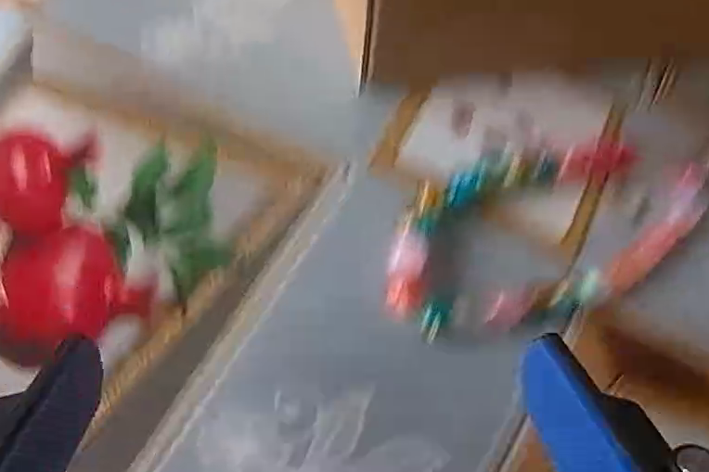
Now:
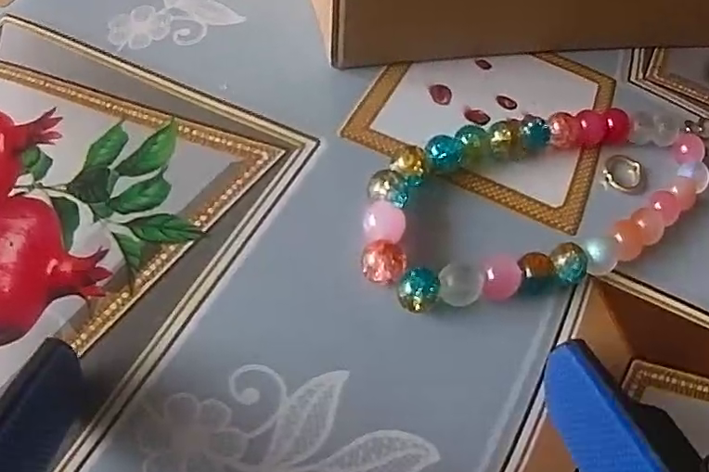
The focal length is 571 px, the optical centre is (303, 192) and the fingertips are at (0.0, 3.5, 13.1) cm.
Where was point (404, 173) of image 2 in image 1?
[426, 210]
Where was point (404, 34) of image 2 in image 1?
[430, 61]
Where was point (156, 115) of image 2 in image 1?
[194, 135]
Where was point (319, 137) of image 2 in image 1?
[350, 165]
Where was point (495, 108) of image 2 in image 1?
[513, 132]
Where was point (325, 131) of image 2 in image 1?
[355, 158]
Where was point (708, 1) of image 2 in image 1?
out of view
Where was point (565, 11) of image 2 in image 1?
[586, 39]
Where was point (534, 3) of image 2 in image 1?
[556, 32]
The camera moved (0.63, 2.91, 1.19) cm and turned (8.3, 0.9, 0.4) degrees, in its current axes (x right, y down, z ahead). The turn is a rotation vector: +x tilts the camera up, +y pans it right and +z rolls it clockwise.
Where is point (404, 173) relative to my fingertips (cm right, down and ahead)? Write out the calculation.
Same point in image 1: (426, 210)
Lens distortion: small
Corrected for the turn = (426, 210) rotated by (-8.3, -0.9, -0.4) degrees = (419, 293)
Shift in y = 293 - 173 = 120 px
Pixels from centre = 293 - 192 = 101 px
Depth = (focal length × move down - pixels from centre × move ahead) / shift = (571 × 2.91 - 101 × 1.19) / 120 = (1661.61 - 120.19) / 120 = 1541.42 / 120 = 12.8 cm
Right of the camera = (x - centre x) × depth / focal length = (404 - 303) × 12.8 / 571 = 2.3 cm
Down from the camera = (y - centre y) × depth / focal length = (173 - 192) × 12.8 / 571 = -0.4 cm
Offset = (right, down, depth) - fingertips = (2.3, -0.4, 12.8) - (0.0, 3.5, 13.1) = (2.3, -3.9, -0.3) cm
Between the fingers? no
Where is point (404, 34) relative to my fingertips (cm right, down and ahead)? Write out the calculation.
Same point in image 1: (430, 61)
Lens distortion: small
Corrected for the turn = (430, 61) rotated by (-8.3, -0.9, -0.4) degrees = (417, 145)
Shift in y = 145 - 34 = 111 px
Pixels from centre = 145 - 192 = -47 px
Depth = (focal length × move down - pixels from centre × move ahead) / shift = (571 × 2.91 - (-47) × 1.19) / 111 = (1661.61 - (-55.93)) / 111 = 1717.54 / 111 = 15.5 cm
Right of the camera = (x - centre x) × depth / focal length = (404 - 303) × 15.5 / 571 = 2.7 cm
Down from the camera = (y - centre y) × depth / focal length = (34 - 192) × 15.5 / 571 = -4.3 cm
Offset = (right, down, depth) - fingertips = (2.7, -4.3, 15.5) - (0.0, 3.5, 13.1) = (2.7, -7.8, 2.4) cm
Between the fingers? no
